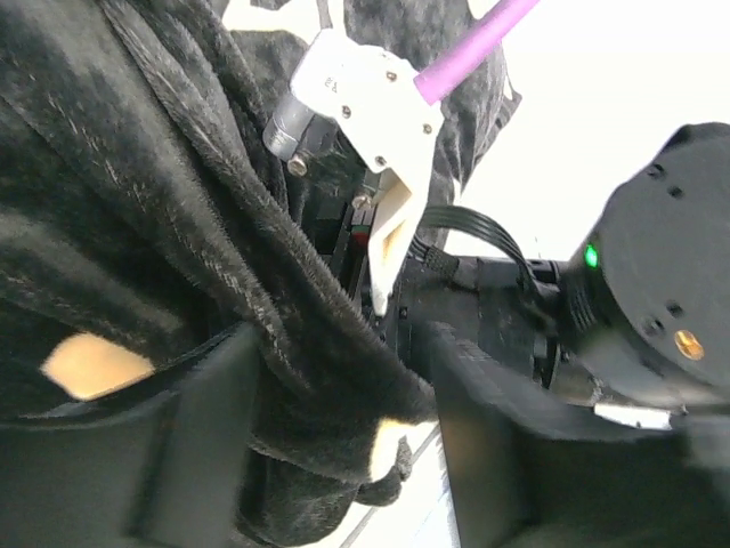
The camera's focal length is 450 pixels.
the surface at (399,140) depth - 0.117 m
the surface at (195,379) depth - 0.093 m
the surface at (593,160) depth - 0.717 m
